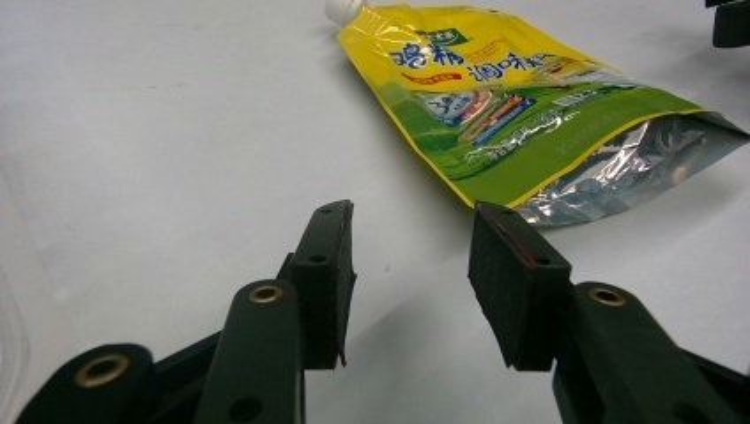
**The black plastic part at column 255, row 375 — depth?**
6.1 cm or so.

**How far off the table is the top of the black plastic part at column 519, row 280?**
It reaches 4.8 cm.

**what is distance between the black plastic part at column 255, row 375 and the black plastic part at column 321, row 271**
Roughly 2.9 cm in a straight line.

